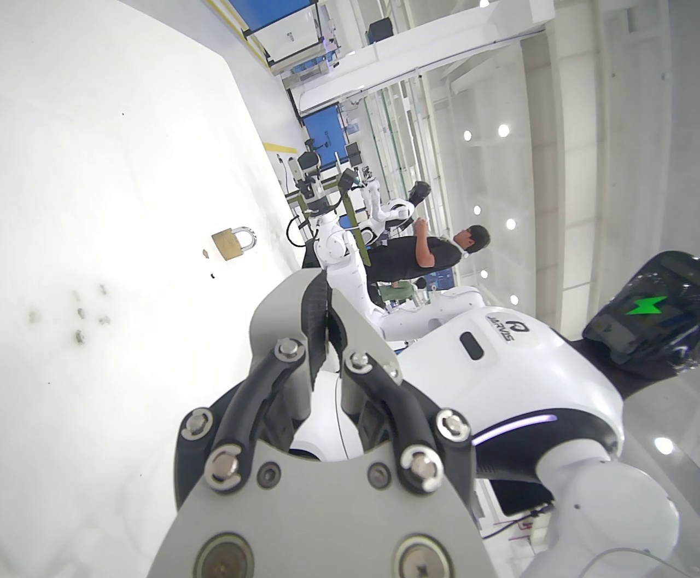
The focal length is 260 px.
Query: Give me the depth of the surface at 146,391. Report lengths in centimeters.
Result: 22.5 centimeters
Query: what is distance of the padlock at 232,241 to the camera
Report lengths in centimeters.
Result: 40.1 centimeters
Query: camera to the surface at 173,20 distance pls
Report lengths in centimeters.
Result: 174.1 centimeters
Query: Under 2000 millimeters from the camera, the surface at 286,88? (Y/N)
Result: N
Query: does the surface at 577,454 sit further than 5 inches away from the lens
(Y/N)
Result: Y
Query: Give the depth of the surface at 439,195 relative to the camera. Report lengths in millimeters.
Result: 5430 millimeters
